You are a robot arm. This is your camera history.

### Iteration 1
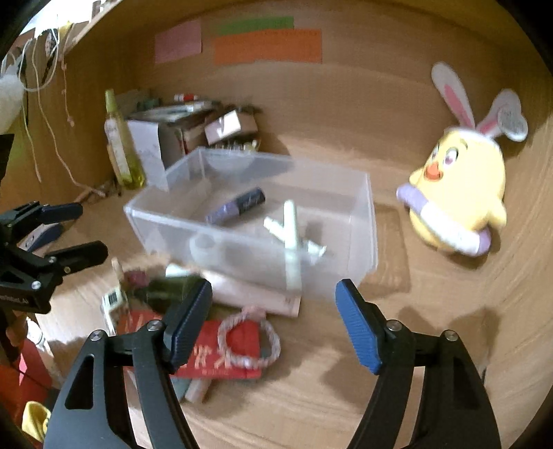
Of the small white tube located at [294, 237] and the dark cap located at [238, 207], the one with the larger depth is the dark cap.
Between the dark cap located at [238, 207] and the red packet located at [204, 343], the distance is 7.0 inches.
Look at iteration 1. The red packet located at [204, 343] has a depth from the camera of 6.0 inches.

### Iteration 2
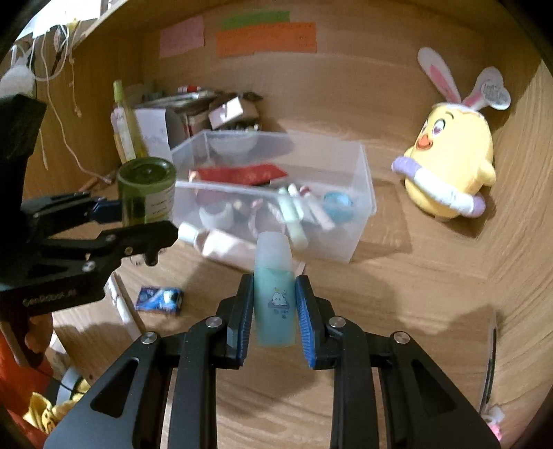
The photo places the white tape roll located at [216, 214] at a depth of 8.5 inches.
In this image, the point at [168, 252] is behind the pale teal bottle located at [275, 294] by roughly 4.7 inches.
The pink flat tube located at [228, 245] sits 8.6 inches from the camera.
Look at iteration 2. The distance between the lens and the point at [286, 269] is 4.7 inches.
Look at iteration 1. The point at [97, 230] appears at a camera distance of 11.2 inches.
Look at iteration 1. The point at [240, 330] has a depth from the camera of 6.5 inches.
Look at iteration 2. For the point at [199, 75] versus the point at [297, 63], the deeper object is the point at [199, 75].
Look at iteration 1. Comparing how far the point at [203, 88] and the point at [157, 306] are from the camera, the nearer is the point at [157, 306].
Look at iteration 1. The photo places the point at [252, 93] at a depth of 13.3 inches.
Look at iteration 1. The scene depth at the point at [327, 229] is 11.1 inches.
